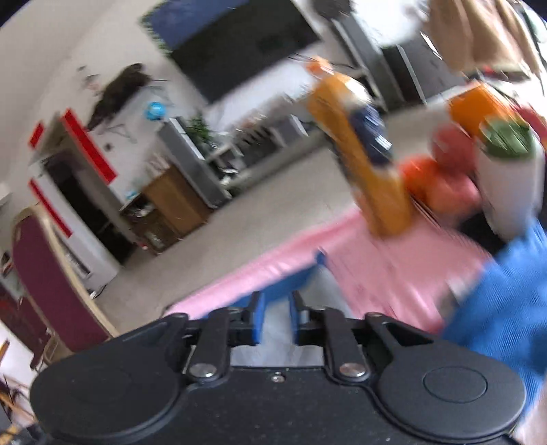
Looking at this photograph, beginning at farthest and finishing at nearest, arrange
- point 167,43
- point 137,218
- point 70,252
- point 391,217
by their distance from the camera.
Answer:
point 70,252
point 137,218
point 167,43
point 391,217

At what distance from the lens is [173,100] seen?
1.981 m

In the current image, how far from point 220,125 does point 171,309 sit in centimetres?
195.8

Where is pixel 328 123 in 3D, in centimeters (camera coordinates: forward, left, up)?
(29.7, -6.3, 14.4)

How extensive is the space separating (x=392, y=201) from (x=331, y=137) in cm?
13.3

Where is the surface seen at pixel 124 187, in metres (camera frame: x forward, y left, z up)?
(2.408, 1.708, 0.548)

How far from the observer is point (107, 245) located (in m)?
3.432

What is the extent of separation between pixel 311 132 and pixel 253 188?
2.388 ft

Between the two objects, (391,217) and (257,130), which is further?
(257,130)

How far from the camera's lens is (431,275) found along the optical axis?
0.292m

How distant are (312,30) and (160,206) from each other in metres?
2.103

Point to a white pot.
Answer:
(509, 185)

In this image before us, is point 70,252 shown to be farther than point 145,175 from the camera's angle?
Yes

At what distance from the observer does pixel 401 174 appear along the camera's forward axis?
0.338 m

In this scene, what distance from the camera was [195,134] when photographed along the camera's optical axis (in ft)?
6.844

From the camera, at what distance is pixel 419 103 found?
168.8cm

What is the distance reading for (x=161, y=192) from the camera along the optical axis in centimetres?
210.7

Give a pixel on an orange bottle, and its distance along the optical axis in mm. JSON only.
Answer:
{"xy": [362, 154], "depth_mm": 310}

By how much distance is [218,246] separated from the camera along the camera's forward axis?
176.0 cm
